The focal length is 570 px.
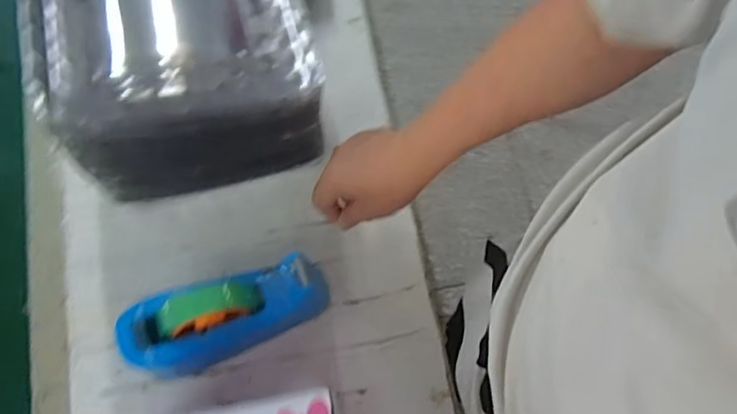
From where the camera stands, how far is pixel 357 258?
0.669 m

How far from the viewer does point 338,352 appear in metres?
0.636

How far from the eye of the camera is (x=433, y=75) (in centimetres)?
154.3

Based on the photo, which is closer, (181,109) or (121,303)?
(181,109)

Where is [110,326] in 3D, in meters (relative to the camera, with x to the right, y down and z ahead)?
(-0.284, 0.131, 0.631)

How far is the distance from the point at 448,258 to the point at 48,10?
1.021 m

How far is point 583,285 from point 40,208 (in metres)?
0.618

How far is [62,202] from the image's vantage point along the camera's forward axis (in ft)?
2.226

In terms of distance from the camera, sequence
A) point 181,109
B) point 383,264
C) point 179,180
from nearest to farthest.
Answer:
point 181,109 < point 179,180 < point 383,264

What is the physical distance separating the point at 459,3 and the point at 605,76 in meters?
1.286

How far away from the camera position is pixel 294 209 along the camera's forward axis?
0.683 metres

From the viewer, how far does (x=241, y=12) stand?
60.5 cm

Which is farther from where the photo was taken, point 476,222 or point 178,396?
point 476,222

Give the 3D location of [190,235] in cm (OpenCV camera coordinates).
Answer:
(-20.5, 3.3, 66.0)

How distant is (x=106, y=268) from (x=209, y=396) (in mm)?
185

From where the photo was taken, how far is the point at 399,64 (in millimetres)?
1546

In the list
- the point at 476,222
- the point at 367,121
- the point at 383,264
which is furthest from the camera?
the point at 476,222

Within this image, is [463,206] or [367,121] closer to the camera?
[367,121]

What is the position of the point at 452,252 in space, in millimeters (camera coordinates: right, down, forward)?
(204, 112, 1395)

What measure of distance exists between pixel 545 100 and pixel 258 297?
326 mm

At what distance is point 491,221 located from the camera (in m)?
1.421

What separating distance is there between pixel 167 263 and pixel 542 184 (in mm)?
1045

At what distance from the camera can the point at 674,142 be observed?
0.875 ft
